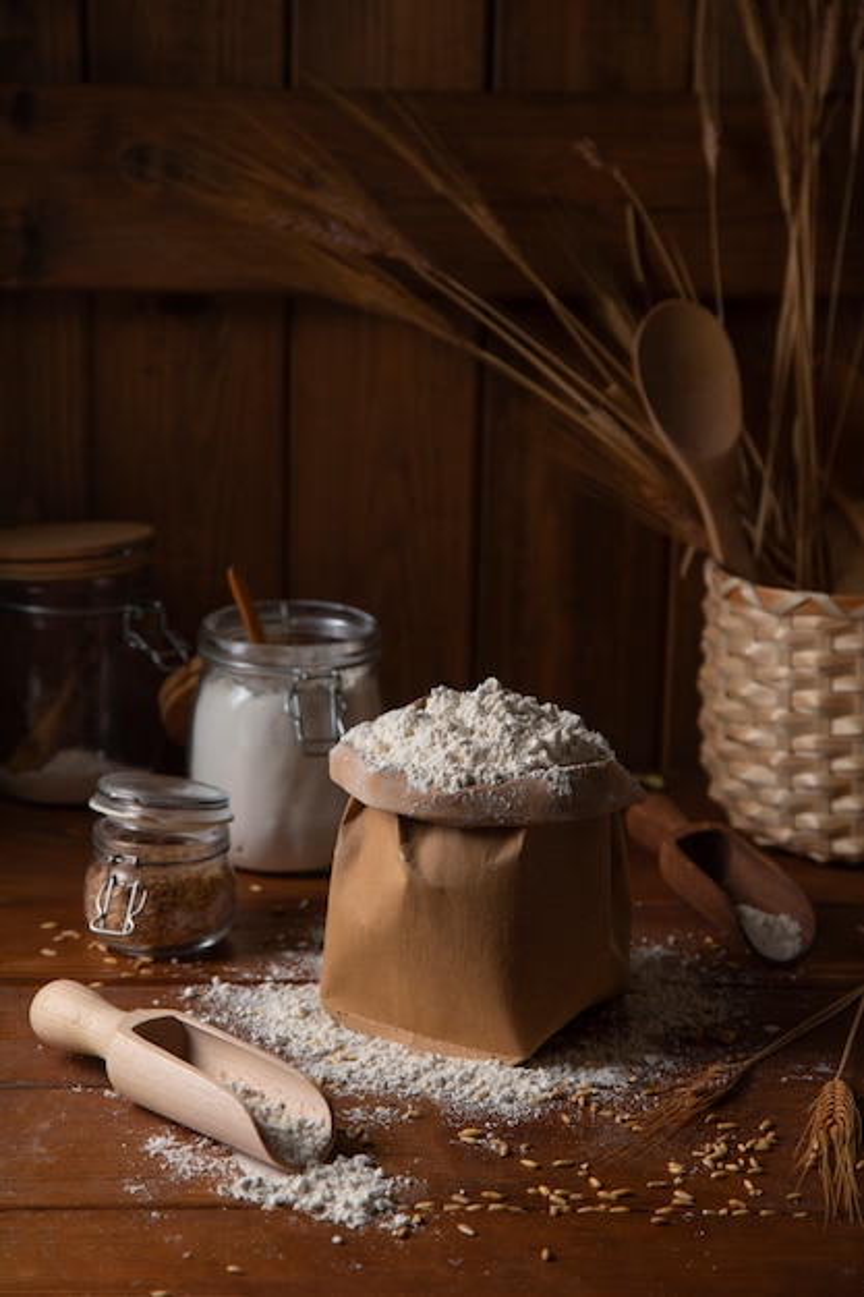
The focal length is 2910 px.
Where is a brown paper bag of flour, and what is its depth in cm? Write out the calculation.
Pixel: (473, 929)
Endpoints: (324, 943), (628, 916)
Size in the image = √((628 − 324)² + (943 − 916)²) = 305 px
True size ≈ 15.2 cm
Depth = focal length × true size ÷ size in the image = 2910 × 15.2 ÷ 305 = 145.0 cm
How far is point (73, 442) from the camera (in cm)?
185.6
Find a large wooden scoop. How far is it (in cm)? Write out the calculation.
Pixel: (193, 1074)
Endpoints: (34, 997), (332, 1142)
Size in the image = √((332 − 34)² + (1142 − 997)²) = 331 px
True size ≈ 15.7 cm
Depth = focal length × true size ÷ size in the image = 2910 × 15.7 ÷ 331 = 138.0 cm
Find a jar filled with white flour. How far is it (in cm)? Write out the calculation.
Pixel: (282, 724)
Endpoints: (266, 871), (297, 601)
Size in the image = √((297 − 266)² + (871 − 601)²) = 272 px
True size ≈ 15.6 cm
Depth = focal length × true size ÷ size in the image = 2910 × 15.6 ÷ 272 = 166.9 cm
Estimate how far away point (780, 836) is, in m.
1.72
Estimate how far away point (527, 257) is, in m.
1.80
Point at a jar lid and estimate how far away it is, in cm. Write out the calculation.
Pixel: (291, 637)
Endpoints: (199, 641), (378, 635)
Size in the image = √((378 − 199)² + (641 − 635)²) = 179 px
True size ≈ 10.5 cm
Depth = focal length × true size ÷ size in the image = 2910 × 10.5 ÷ 179 = 170.7 cm
